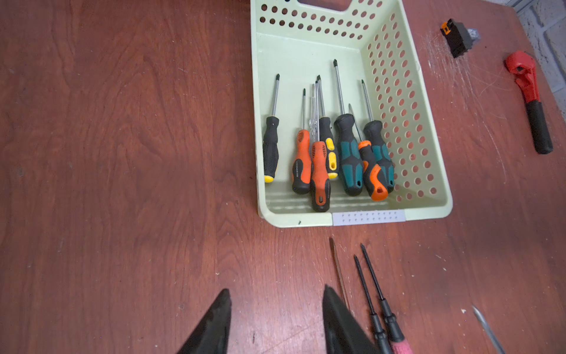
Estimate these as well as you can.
Work out how far the gripper fingertips are from the black screwdriver at <399, 339>. [inches] Digits only.
9.2

Distance from the end of the fingers to the orange-and-black screwdriver at <301, 165>, please. [inches] Digits only.
6.8

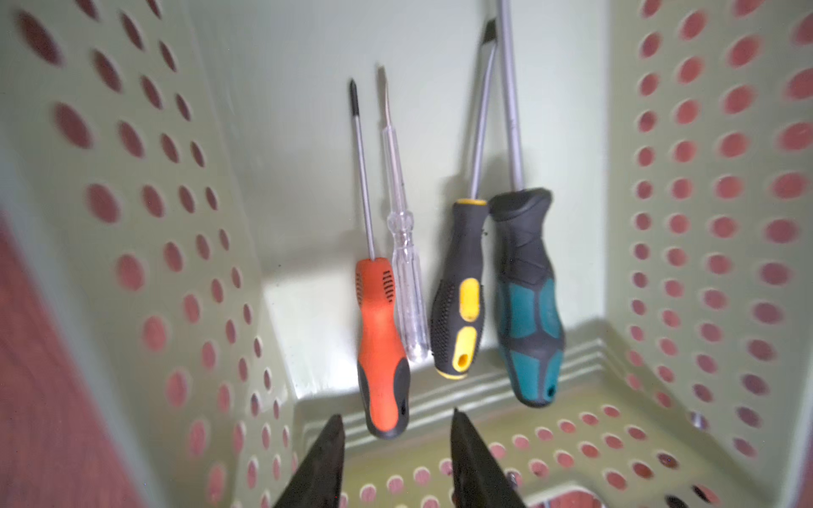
Work out how far the gripper fingertips are from the orange screwdriver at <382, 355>. [inches] Digits only.
1.7

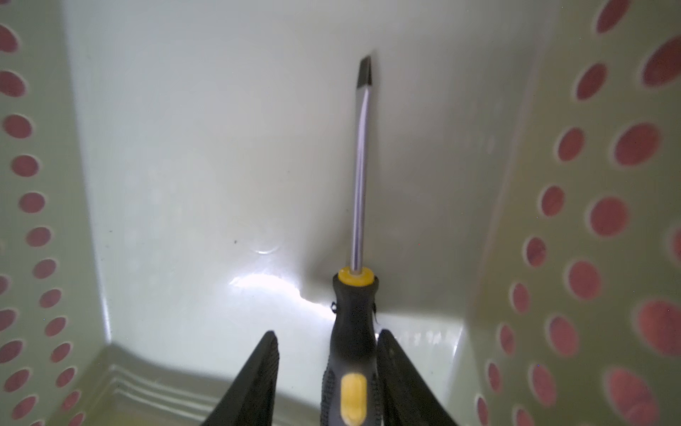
Work out how far the gripper fingertips are from the screwdriver. [inches] Digits only.
0.7

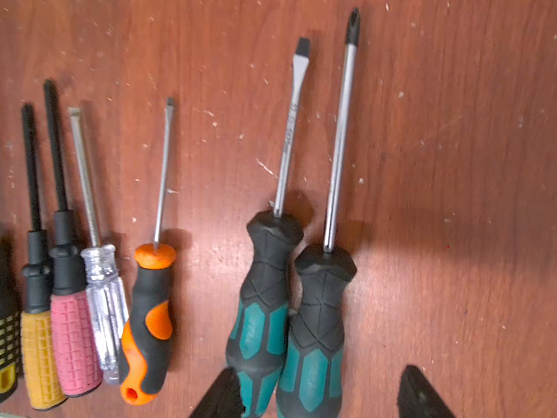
Work out how far the gripper fingertips are from the long screwdriver at <258, 334>. [inches] Digits only.
2.8

